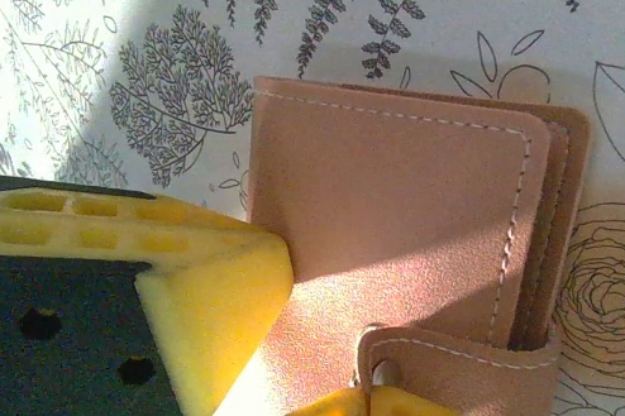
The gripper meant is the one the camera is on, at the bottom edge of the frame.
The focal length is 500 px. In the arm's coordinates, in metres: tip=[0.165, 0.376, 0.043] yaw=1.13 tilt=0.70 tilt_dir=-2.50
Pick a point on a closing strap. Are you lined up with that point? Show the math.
Closing strap: pixel (459, 366)
Going straight down, the gripper lands at: (442, 361)
Error right in the picture ≈ 0.014 m
Error up in the picture ≈ 0.010 m
Picture right, in the arm's axes = (cos(yaw), sin(yaw)) = (cos(1.13), sin(1.13)) = (0.427, 0.904)
Picture up, in the arm's axes = (-sin(yaw), cos(yaw)) = (-0.904, 0.427)
Move = error right × picture right + error up × picture up = 0.014 × (0.427, 0.904) + 0.010 × (-0.904, 0.427) = (-0.003, 0.017) m
New position = tip + move = (0.165, 0.376) + (-0.003, 0.017) = (0.162, 0.393) m
Length of the move = √((-0.003)² + 0.017²) = 0.017 m
Lined up (within 0.02 m)? 0.017 < 0.02, so yes
